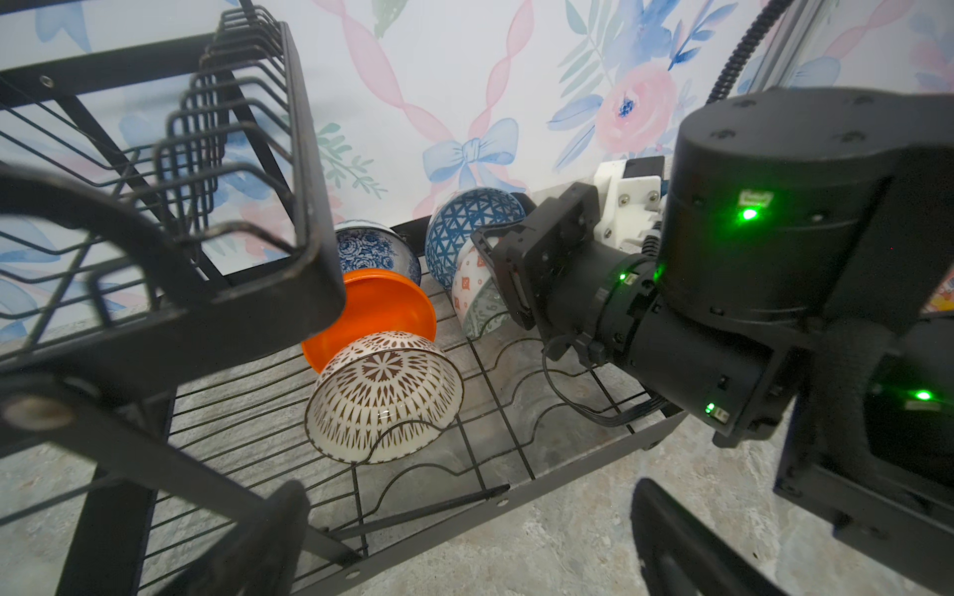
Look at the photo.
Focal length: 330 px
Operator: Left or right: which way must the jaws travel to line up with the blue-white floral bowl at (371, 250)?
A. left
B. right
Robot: A. left
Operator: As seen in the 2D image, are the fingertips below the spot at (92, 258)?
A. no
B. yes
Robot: B. yes
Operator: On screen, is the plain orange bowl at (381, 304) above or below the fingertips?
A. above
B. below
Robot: A. above
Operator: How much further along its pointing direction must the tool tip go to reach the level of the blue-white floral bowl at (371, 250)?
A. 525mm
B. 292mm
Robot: B. 292mm
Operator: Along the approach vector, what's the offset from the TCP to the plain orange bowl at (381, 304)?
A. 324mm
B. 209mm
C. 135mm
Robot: B. 209mm
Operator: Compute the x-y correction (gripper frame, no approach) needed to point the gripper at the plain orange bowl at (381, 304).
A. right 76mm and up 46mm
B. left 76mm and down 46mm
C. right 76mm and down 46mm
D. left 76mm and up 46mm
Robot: B. left 76mm and down 46mm
